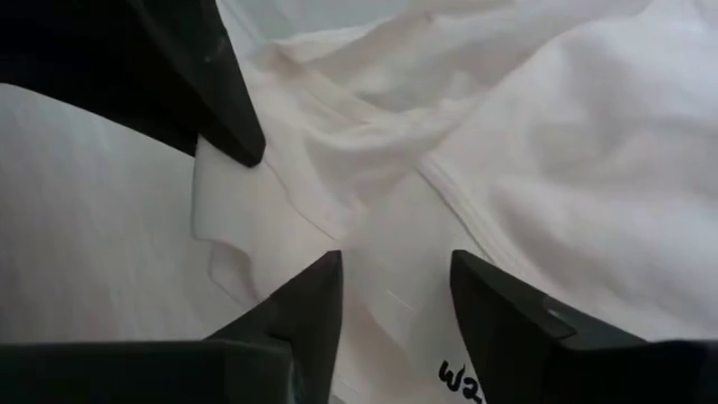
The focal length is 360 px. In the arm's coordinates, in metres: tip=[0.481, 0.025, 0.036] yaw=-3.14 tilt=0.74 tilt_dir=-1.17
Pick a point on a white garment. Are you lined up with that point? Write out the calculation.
White garment: at (489, 128)
Spot straight below the gripper: (407, 275)
Error right in the picture: about 0.032 m
Error up in the picture: about 0.051 m
Picture right, in the arm's axes = (cos(yaw), sin(yaw)) = (cos(-3.14), sin(-3.14)) = (-1.000, -0.002)
Picture up, in the arm's axes = (-sin(yaw), cos(yaw)) = (0.002, -1.000)
Move = error right * picture right + error up * picture up = 0.032 * (-1.000, -0.002) + 0.051 * (0.002, -1.000) = (-0.032, -0.051) m
New position = tip + move = (0.481, 0.025) + (-0.032, -0.051) = (0.449, -0.026) m
Distance to move = sqrt((-0.032)^2 + (-0.051)^2) = 0.060 m
Lined up (within 0.02 m)? 0.060 >= 0.02, so no
